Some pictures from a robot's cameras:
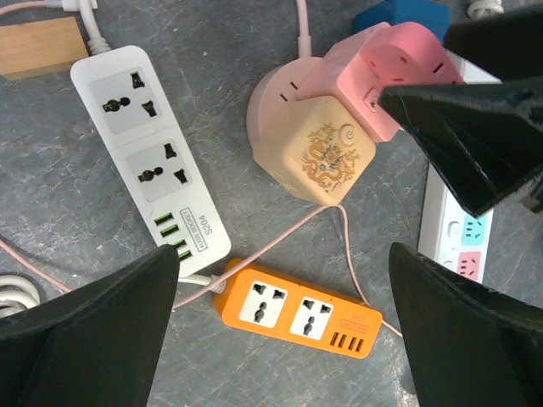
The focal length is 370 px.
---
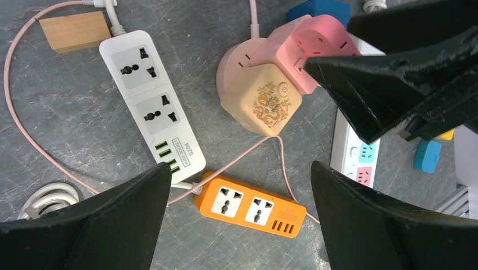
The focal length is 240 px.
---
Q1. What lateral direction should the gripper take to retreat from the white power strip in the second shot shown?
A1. right

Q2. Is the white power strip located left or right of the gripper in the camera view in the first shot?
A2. left

